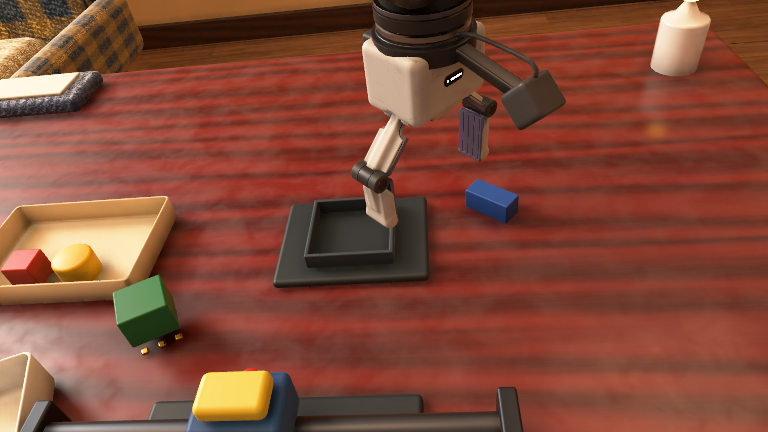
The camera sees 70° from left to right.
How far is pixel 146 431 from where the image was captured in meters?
0.456

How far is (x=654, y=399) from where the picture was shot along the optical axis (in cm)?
48.3

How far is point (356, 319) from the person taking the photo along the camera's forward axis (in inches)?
23.04

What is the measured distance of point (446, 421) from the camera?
1.422 ft

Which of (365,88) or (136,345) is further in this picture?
(365,88)

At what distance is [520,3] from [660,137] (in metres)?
2.380

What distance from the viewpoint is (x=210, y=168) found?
32.58 inches

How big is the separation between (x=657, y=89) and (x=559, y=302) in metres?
0.466

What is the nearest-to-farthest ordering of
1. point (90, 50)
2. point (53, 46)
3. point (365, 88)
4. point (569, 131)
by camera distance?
point (569, 131), point (365, 88), point (53, 46), point (90, 50)

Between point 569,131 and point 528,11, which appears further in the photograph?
point 528,11

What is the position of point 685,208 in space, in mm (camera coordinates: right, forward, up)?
(359, 652, 9)

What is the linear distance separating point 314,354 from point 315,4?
2.737 meters

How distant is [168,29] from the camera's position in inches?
120.02

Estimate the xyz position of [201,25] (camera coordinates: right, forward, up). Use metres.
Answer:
(-1.008, 3.027, 1.052)

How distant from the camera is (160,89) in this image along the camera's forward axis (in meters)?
1.044

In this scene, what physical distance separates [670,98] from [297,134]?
57.4 cm

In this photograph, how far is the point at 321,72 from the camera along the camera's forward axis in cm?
102.1

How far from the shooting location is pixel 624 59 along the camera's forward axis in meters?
0.930

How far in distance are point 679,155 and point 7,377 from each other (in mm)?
825

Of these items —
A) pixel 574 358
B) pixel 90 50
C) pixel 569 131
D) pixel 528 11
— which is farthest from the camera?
pixel 528 11

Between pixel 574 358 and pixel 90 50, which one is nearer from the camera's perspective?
pixel 574 358

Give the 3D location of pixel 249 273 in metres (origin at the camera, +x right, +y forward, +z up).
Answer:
(-0.161, 0.654, -0.069)

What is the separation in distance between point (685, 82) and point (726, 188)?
0.855ft
